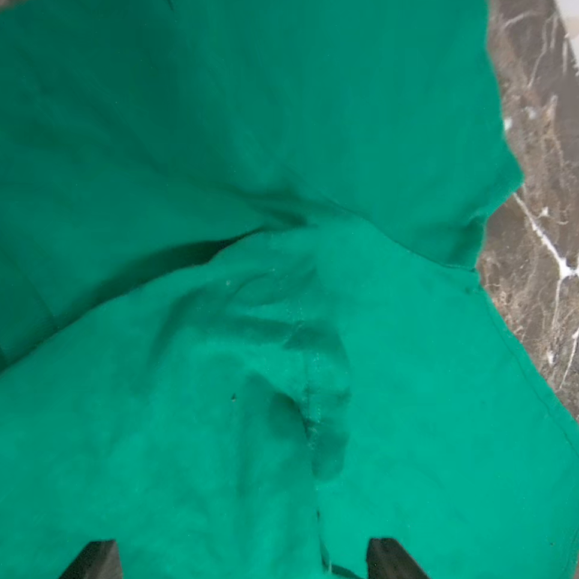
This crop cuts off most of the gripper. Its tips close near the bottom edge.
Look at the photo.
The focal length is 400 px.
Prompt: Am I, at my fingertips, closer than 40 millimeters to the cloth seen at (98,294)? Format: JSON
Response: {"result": false}

